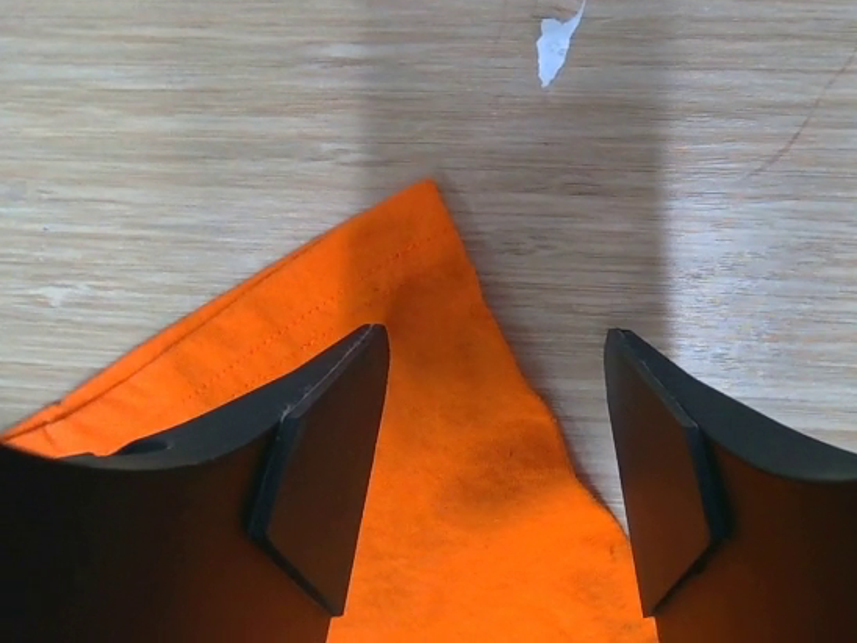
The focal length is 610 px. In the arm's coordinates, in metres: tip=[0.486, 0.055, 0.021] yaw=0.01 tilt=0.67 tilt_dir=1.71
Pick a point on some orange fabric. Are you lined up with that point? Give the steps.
Orange fabric: at (485, 545)
Going straight down, the gripper lands at: (493, 335)
Offset right in the picture ≈ -0.003 m
Offset up in the picture ≈ -0.061 m
Picture right, in the arm's axes = (cos(yaw), sin(yaw)) = (cos(0.01), sin(0.01)) = (1.000, 0.010)
Picture up, in the arm's axes = (-sin(yaw), cos(yaw)) = (-0.010, 1.000)
Move = offset right · picture right + offset up · picture up = -0.003 · (1.000, 0.010) + (-0.061) · (-0.010, 1.000) = (-0.002, -0.061) m
Goal = tip + move = (0.486, 0.055) + (-0.002, -0.061) = (0.484, -0.006) m
Distance to move = √((-0.002)² + (-0.061)²) = 0.061 m
Lined up (within 0.02 m)? 0.061 ≥ 0.02, so no
